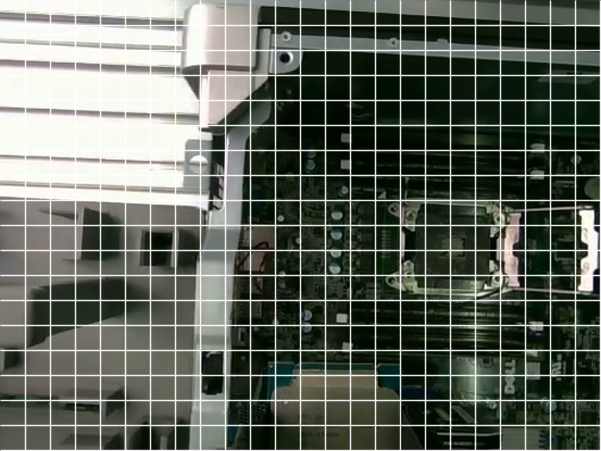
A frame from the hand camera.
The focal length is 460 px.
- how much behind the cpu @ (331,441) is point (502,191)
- roughly 214 mm
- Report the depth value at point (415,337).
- roughly 351 mm
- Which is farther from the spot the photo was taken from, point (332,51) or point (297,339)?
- point (297,339)
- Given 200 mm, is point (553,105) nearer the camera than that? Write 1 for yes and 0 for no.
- 0
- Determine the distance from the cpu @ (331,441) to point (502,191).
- roughly 278 mm
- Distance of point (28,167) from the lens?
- roughly 381 mm
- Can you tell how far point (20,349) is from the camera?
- roughly 361 mm
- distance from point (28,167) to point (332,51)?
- roughly 292 mm
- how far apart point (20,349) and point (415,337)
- roughly 313 mm
